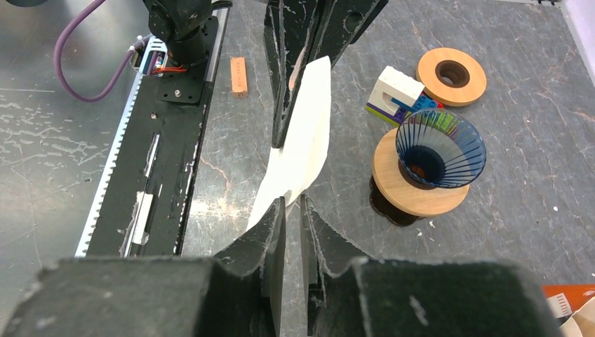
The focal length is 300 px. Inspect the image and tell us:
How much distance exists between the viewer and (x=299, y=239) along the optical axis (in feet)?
1.38

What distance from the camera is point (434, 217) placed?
0.45 meters

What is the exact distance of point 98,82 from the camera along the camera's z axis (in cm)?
50.3

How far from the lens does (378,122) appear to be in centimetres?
50.5

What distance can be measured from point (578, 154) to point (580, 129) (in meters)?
0.06

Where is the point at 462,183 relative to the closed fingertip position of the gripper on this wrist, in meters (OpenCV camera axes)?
(0.169, -0.003, 0.155)

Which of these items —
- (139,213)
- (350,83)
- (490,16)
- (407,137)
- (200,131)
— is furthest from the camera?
(490,16)

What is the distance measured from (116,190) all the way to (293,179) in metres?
0.37

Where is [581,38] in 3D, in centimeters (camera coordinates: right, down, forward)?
(58.4, -26.9, 61.9)

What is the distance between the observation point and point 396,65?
1.831 feet

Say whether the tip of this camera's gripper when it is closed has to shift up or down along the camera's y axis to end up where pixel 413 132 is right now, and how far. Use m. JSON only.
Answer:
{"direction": "up", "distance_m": 0.060}

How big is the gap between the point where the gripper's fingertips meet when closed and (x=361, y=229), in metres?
0.31

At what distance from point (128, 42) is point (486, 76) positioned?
0.66m

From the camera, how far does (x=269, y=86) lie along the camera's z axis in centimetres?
52.1

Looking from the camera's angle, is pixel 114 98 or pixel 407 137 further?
pixel 114 98

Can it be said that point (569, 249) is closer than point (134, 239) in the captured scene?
No

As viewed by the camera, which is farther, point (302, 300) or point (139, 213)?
point (139, 213)

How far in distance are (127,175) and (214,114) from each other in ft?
0.52

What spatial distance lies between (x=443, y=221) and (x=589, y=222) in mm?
227

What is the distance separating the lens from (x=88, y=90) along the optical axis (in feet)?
1.63

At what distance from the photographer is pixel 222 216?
427 millimetres

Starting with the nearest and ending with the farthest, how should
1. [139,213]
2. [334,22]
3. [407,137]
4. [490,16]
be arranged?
[334,22], [407,137], [139,213], [490,16]

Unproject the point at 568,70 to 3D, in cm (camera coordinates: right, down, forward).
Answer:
(52.5, -19.0, 57.9)

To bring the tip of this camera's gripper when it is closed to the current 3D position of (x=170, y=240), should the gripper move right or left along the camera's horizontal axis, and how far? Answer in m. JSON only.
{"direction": "left", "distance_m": 0.169}

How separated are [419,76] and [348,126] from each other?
0.521 ft

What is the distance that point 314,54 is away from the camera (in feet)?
0.49

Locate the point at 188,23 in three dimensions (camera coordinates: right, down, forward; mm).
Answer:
(-151, -205, 424)
